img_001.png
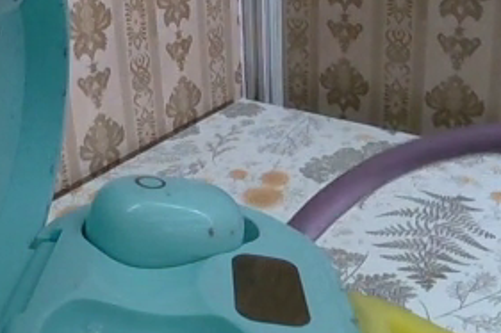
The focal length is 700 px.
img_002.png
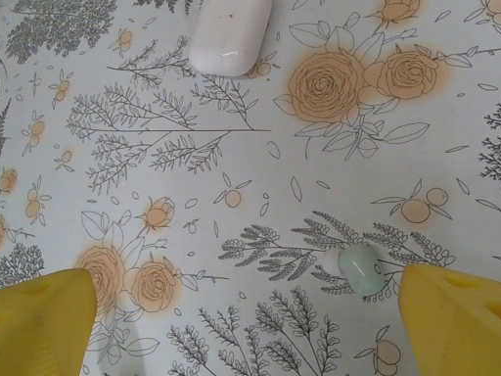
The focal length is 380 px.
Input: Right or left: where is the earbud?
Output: right
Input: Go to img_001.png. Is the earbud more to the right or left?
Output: left
